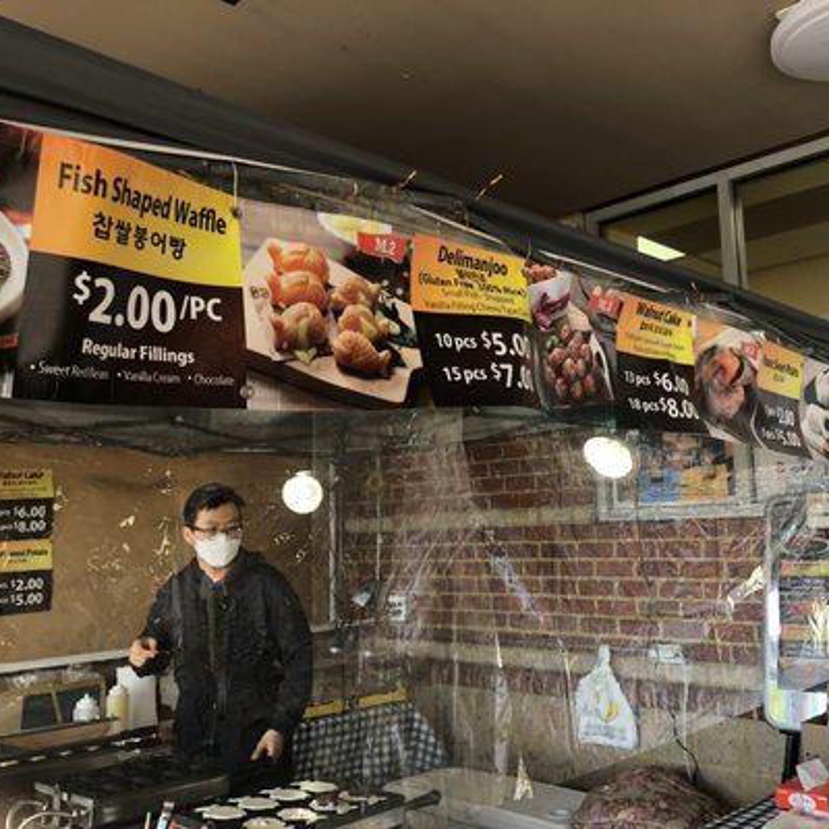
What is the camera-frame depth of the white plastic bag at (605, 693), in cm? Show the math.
Edges: (600, 645), (611, 748)
Real span across the line of sight: about 38.5 cm
Span in the image = sqrt((611 - 600)^2 + (748 - 645)^2) = 104 px
Focal length: about 880 px
Distance = focal length * real span / span in the image = 880 * 38.5 / 104 = 325.8 cm
